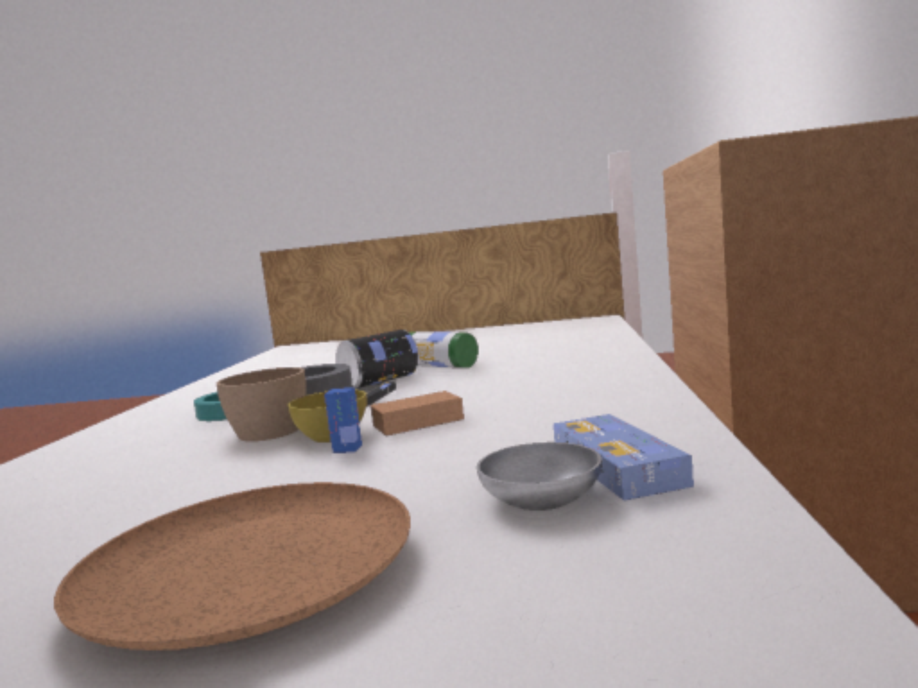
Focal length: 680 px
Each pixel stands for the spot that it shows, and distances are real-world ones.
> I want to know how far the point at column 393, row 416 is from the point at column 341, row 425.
about 2.7 inches
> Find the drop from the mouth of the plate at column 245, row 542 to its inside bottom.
about 0.6 inches
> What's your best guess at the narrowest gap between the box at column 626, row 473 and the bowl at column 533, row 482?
about 0.2 inches
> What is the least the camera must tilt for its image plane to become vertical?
about 8°
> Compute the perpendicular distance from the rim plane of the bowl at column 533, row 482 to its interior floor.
about 1.0 inches
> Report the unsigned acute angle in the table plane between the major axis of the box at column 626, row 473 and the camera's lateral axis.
about 77°
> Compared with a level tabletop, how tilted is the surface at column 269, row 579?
about 0°
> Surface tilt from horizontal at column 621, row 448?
about 0°
